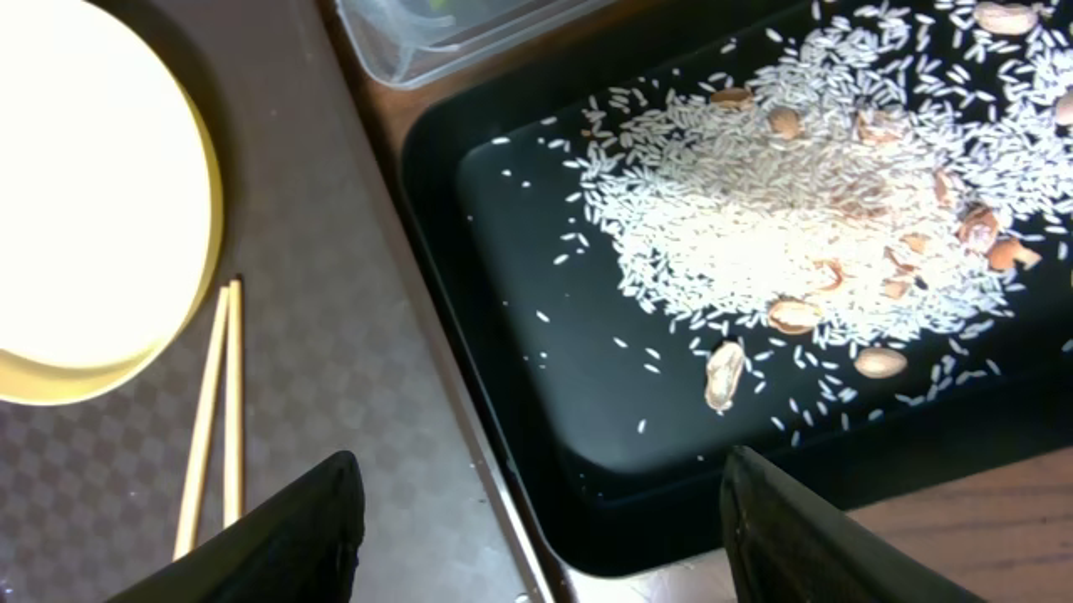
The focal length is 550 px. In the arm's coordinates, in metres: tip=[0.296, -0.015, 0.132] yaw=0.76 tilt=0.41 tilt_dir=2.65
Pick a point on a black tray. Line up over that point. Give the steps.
Black tray: pixel (621, 484)
Spot straight below the gripper: (575, 367)
Gap right in the image: about 0.020 m
Gap up in the image: about -0.051 m
Image right, in the arm's axes = (cos(yaw), sin(yaw)) = (cos(0.76), sin(0.76)) = (0.725, 0.689)
Image up, in the arm's axes = (-sin(yaw), cos(yaw)) = (-0.689, 0.725)
Move = gap right * image right + gap up * image up = 0.020 * (0.725, 0.689) + (-0.051) * (-0.689, 0.725) = (0.050, -0.023) m
Goal = tip + move = (0.296, -0.015) + (0.050, -0.023) = (0.346, -0.038) m
Length of the move = sqrt(0.050^2 + (-0.023)^2) = 0.055 m
Already lined up (within 0.02 m)? 0.055 >= 0.02, so no
